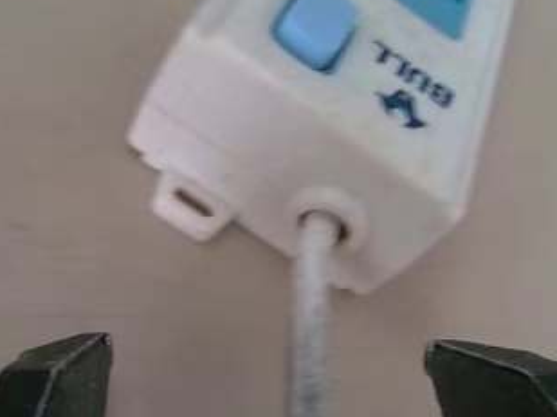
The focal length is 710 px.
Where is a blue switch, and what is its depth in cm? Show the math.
Location: (309, 26)
Opposite edges: (286, 5), (347, 46)
Span in the image = √((347 - 286)² + (46 - 5)²) = 73 px
Real span ≈ 1.3 cm
Distance = focal length · real span / span in the image = 710 · 1.3 / 73 = 12.6 cm
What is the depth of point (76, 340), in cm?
10.1
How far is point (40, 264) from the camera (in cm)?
12.0
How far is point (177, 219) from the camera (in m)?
0.14
